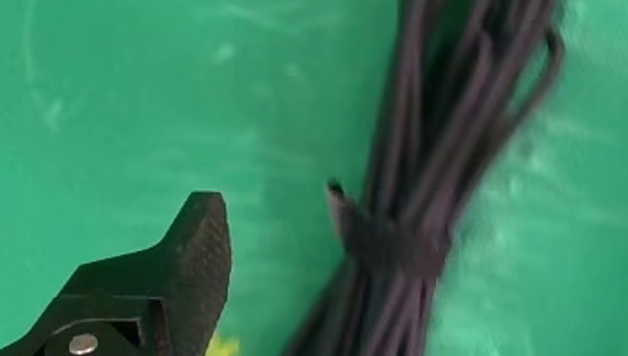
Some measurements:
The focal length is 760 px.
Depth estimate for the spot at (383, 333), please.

Depth: 8 in.

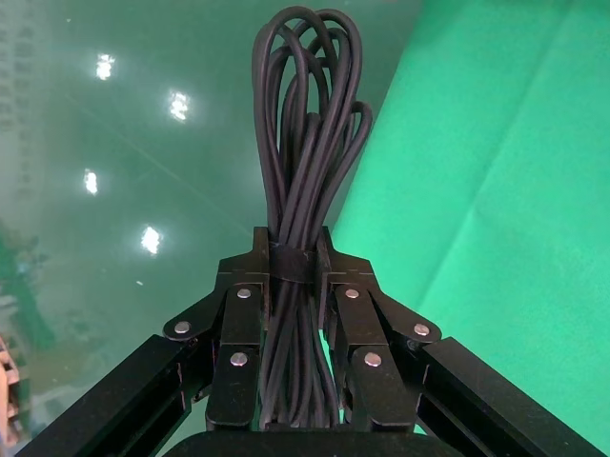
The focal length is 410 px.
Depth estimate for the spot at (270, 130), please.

Depth: 6 in.

